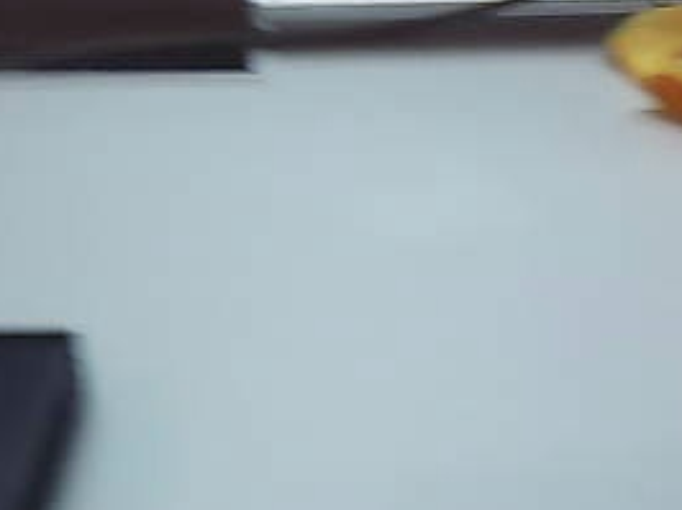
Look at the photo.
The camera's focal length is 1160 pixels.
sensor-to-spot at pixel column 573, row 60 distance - 70.9 centimetres
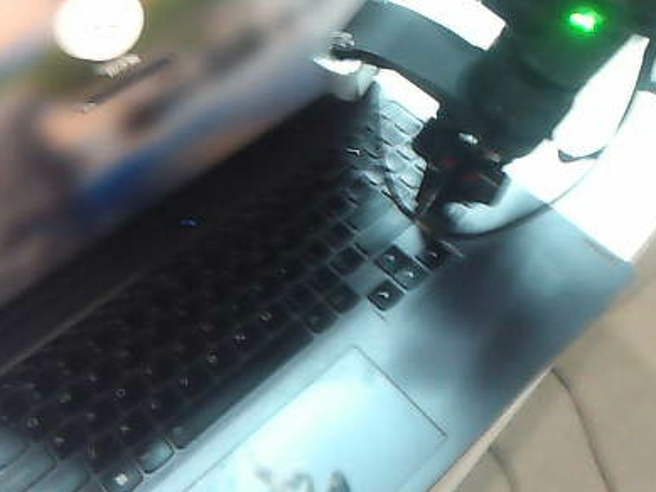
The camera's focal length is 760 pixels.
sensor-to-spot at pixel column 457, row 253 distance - 48.1 centimetres
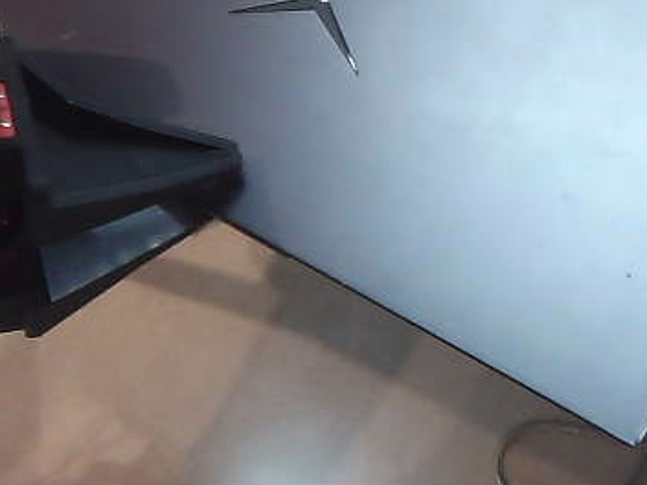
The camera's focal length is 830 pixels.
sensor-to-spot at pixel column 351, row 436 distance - 102.2 centimetres
